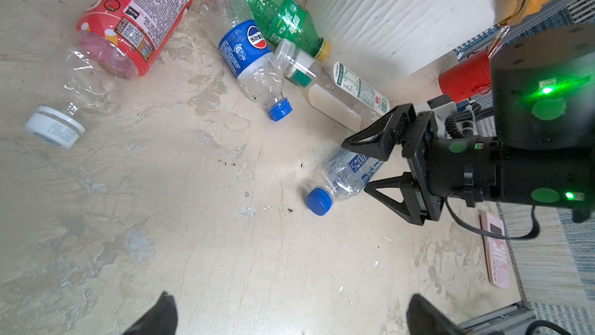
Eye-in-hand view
In the camera image, if the gripper moves a little to the right, is it moving toward or away from the bottle at (233,30)?
Away from.
If I draw an arrow from the gripper to the bottle at (233,30), does it point left or right?
Left.
Does dragging the white ribbed bin at (393,14) rightward take it away from the middle of the image?
Yes.
